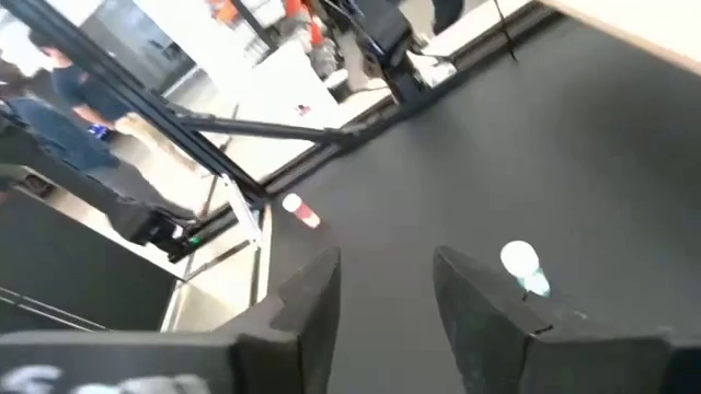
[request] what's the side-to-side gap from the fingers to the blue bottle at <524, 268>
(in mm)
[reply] My estimate is 129mm to the right.
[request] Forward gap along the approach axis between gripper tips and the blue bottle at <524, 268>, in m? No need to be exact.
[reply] 0.15m or so.
